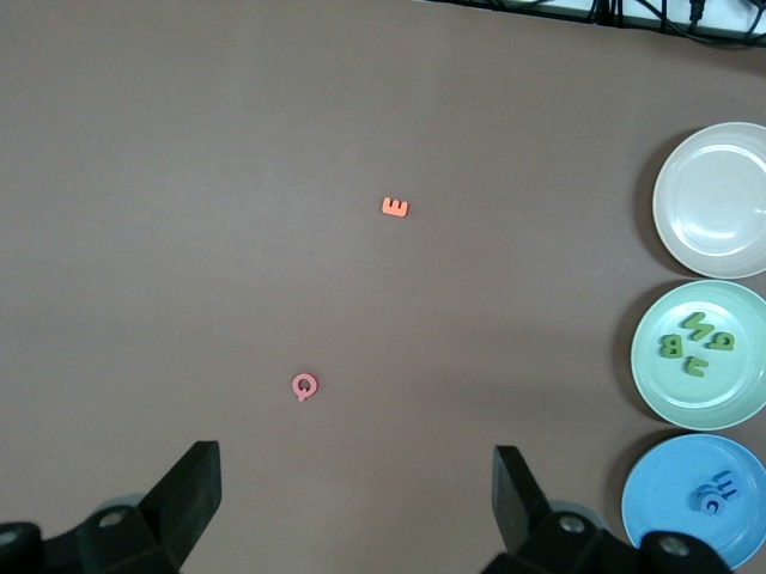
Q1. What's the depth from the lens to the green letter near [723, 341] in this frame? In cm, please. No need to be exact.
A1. roughly 61cm

